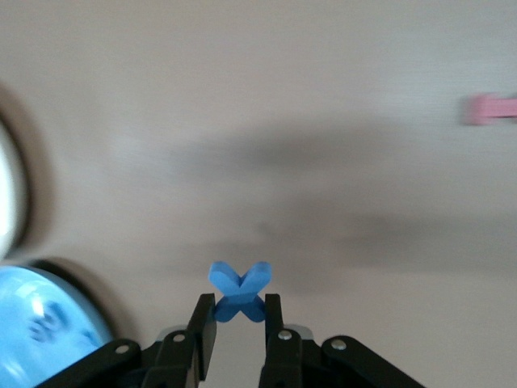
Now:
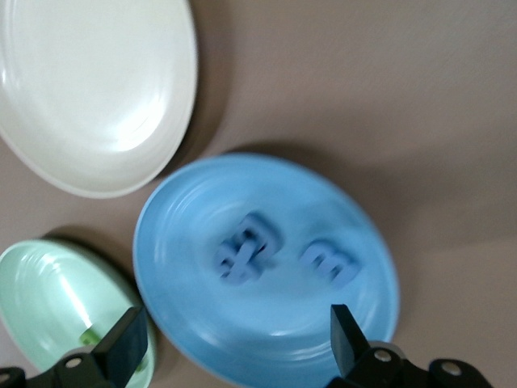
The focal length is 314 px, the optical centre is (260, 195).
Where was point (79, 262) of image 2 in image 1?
out of view
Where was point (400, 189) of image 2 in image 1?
[117, 302]
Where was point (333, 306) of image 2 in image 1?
on the gripper
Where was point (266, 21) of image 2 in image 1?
[52, 180]
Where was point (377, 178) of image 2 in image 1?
[106, 292]
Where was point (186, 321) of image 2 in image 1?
out of view
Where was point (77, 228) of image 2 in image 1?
out of view
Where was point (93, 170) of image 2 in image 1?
out of view
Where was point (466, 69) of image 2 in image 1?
[144, 247]
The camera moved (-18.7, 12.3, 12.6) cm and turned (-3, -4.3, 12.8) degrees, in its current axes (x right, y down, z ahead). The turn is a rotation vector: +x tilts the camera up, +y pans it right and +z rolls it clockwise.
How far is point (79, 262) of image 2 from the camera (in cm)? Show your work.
In image 1: out of view, so can't triangulate
Depth by eye ~ 32.0 cm
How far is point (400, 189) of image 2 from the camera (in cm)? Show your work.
In image 1: (117, 302)
Lens distortion: small
Without the rotation = (117, 302) rotated by (3, 4.3, -12.8) degrees = (171, 306)
Disparity in x = 171 - 400 = -229 px
Pixels from centre = 171 - 260 = -89 px
Depth = (focal length * move right - pixels from centre * move ahead) / disparity = (314 * (-18.7) - (-89) * 12.6) / (-229) = (-5871.8 - (-1121.4)) / (-229) = -4750.4 / (-229) = 20.7 cm
